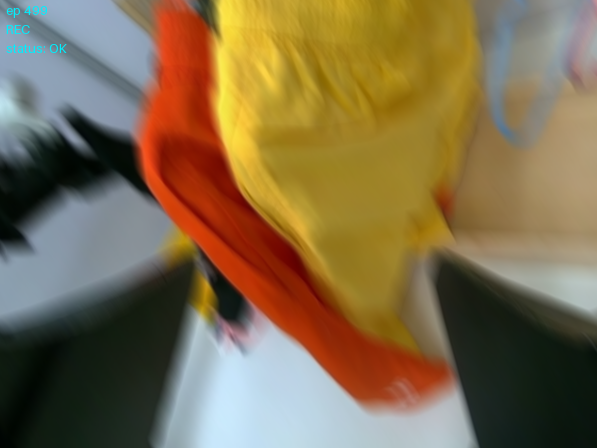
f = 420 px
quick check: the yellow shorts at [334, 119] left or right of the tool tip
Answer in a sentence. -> The yellow shorts at [334, 119] are positioned to the gripper's right.
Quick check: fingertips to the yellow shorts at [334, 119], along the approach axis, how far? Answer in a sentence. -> The fingertips would draw even with the yellow shorts at [334, 119] after a forward move of 5.9 inches.
